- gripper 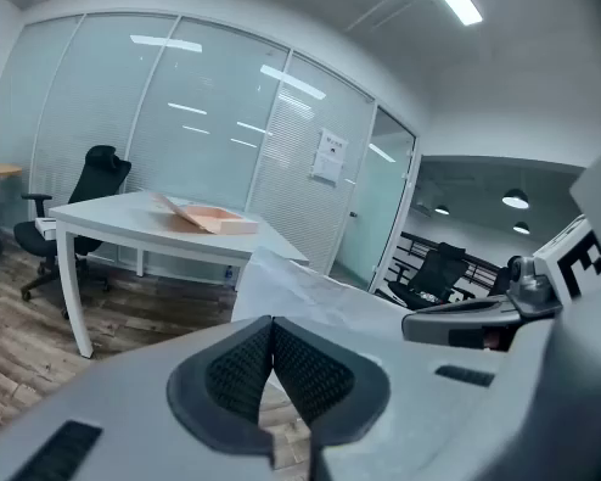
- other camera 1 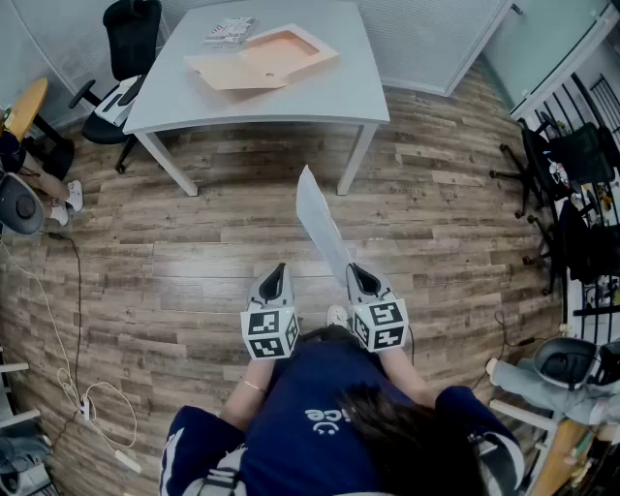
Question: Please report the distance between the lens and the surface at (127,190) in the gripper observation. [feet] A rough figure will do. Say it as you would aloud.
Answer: Three feet.

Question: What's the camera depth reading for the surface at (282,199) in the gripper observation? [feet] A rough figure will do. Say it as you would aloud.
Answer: Five feet.

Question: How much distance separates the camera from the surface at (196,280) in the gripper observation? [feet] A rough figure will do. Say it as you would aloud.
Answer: Five feet.

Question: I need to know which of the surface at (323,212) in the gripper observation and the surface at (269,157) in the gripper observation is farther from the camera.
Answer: The surface at (323,212) in the gripper observation.

